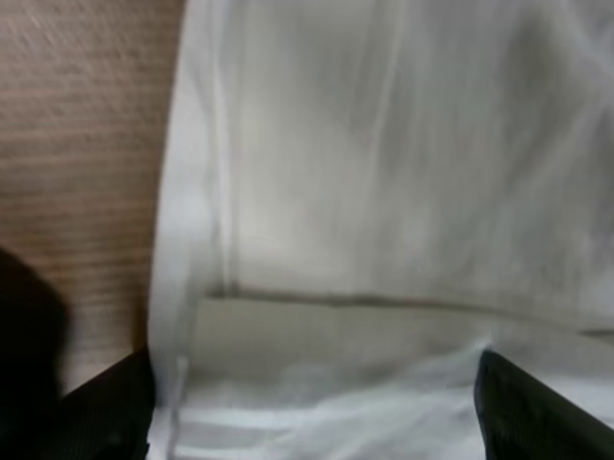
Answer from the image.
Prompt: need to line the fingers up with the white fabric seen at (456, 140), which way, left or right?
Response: Right.

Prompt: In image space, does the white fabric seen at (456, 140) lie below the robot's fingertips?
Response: No.

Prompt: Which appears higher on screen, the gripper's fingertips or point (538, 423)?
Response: The gripper's fingertips are higher in the image.

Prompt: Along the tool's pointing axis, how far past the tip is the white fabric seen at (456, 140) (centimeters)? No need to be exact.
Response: Around 1 centimeter forward.

